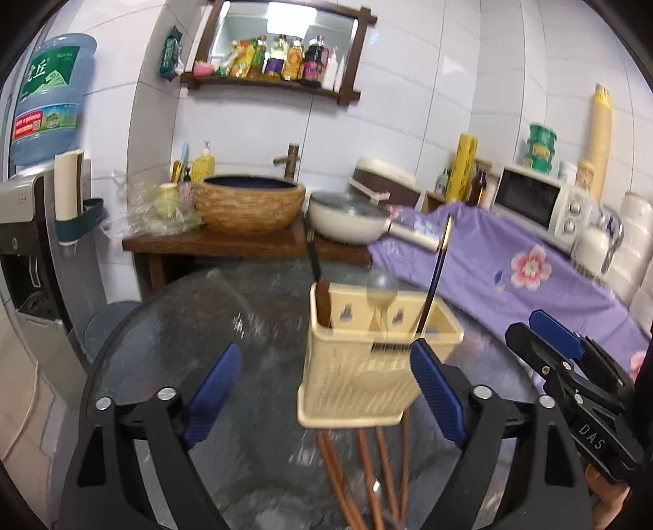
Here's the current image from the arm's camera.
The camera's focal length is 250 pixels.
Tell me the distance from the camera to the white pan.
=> 74.2 cm
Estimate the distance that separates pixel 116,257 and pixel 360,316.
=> 84.0 cm
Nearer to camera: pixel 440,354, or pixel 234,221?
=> Pixel 440,354
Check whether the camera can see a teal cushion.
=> No
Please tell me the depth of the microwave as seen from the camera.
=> 69.5 cm
